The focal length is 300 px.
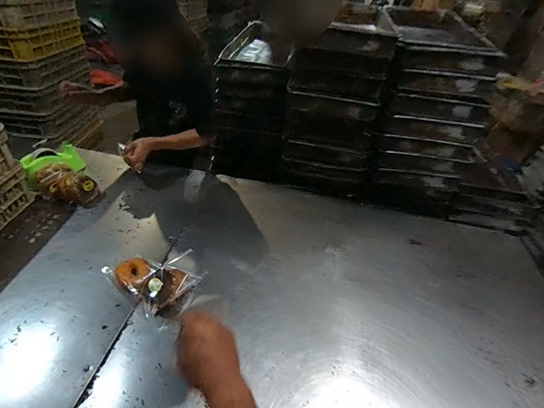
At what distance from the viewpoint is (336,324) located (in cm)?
79.8

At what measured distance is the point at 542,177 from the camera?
222.5 cm

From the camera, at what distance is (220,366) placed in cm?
38.0

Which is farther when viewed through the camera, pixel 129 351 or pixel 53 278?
pixel 53 278

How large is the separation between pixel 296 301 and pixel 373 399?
0.923 feet

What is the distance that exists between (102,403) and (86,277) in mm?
335

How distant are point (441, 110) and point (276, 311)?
95.7 centimetres

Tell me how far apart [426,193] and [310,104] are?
62.2cm

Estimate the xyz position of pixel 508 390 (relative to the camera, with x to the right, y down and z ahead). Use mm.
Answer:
(554, 437, 707)

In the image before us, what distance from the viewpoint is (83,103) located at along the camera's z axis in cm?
164.3

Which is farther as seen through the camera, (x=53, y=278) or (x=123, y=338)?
(x=53, y=278)

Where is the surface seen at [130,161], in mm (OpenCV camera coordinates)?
(-497, -150, 1036)

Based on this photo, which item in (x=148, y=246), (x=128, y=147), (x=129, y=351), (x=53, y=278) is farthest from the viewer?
(x=128, y=147)

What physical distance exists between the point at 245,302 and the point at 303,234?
0.321 m

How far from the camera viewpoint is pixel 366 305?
0.849 meters

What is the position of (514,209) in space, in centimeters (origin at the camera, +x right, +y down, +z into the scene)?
(103.7, 2.4, 129.9)

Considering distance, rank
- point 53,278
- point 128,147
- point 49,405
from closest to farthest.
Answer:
point 49,405 → point 53,278 → point 128,147

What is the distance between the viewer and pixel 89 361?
2.131ft

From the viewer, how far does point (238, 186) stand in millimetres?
1177

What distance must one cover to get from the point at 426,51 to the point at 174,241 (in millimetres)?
1073

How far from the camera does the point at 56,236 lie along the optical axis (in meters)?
0.895

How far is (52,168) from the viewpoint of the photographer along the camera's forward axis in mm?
1004

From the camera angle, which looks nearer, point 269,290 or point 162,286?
point 162,286
